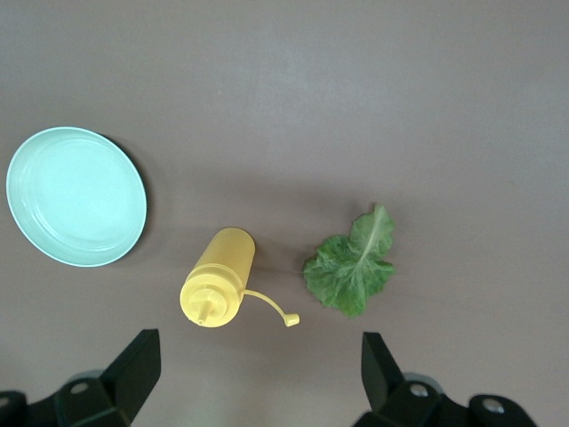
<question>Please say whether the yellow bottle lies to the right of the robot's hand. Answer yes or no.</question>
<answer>No.</answer>
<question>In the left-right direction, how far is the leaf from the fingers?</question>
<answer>Right by 100 mm.</answer>
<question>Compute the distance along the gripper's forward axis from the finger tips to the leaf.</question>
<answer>321 mm.</answer>
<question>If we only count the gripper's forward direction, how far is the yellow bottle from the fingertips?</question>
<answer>176 mm.</answer>
